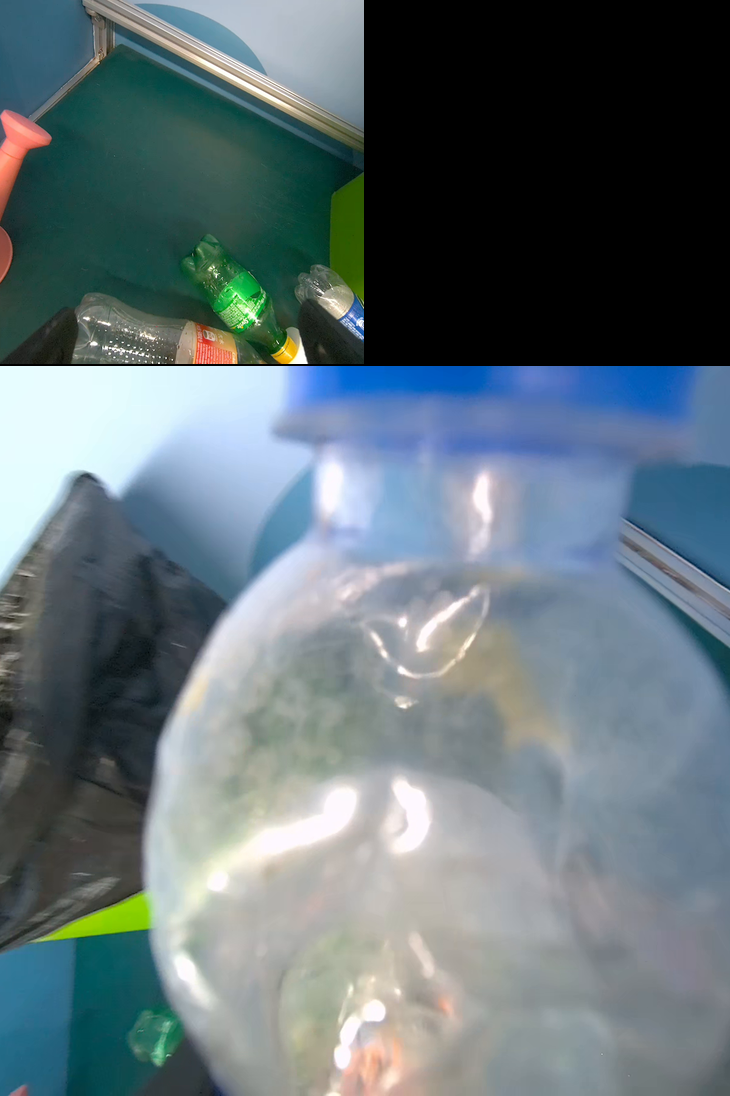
Input: Which way is the green bottle at (x=234, y=295) from the gripper, left or right?
Output: right
Input: For a student exercise: find the displacement, in the gripper frame, from the fingertips to the red-label bottle at (x=146, y=339).
Output: left: 37 mm, then down: 143 mm, then forward: 73 mm
Input: What distance is the green bottle at (x=234, y=295) from the camera at?
Output: roughly 250 mm
